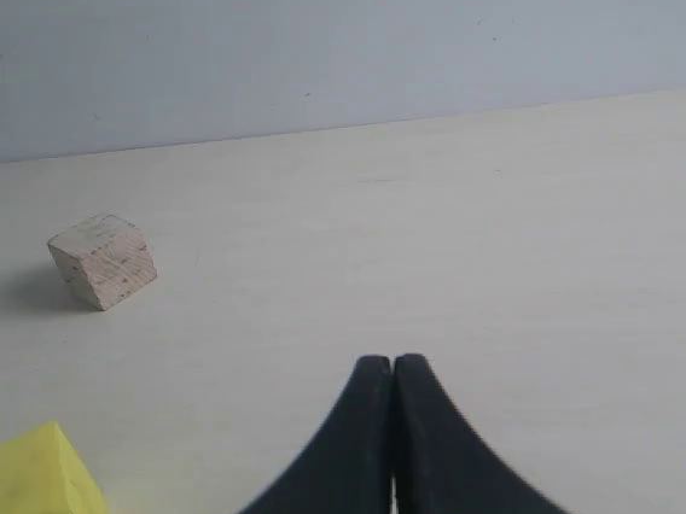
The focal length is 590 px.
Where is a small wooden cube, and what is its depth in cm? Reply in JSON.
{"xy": [105, 261], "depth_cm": 43.8}
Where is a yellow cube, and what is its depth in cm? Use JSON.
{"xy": [50, 491], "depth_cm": 24.5}
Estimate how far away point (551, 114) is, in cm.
66.5
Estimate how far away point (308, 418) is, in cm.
34.1
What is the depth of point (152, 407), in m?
0.362
